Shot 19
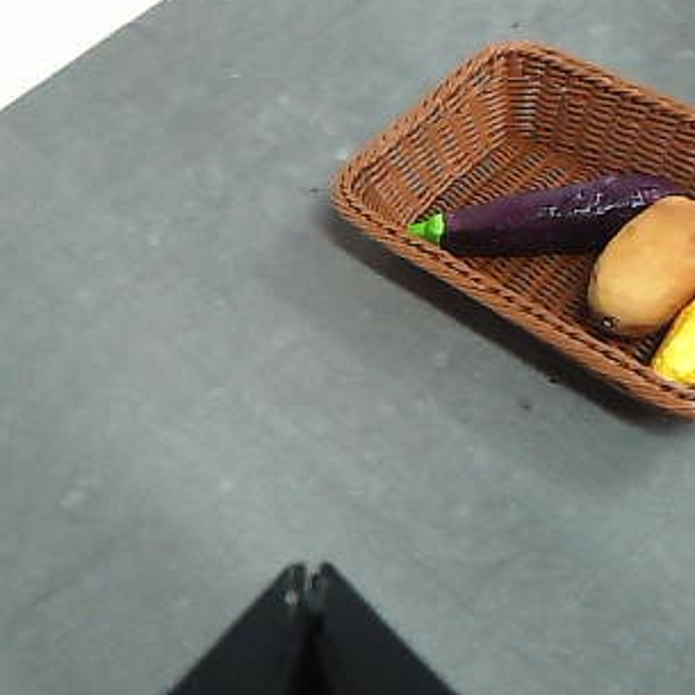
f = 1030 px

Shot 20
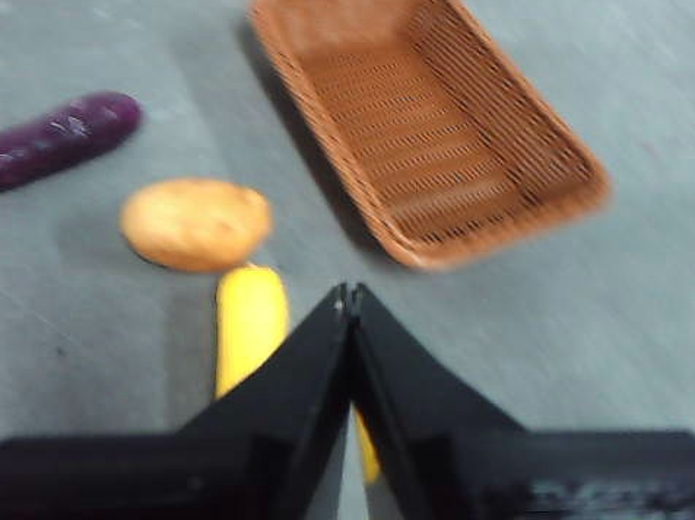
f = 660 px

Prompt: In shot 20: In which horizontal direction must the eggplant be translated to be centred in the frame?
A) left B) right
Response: B

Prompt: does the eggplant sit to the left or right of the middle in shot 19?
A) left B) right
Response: B

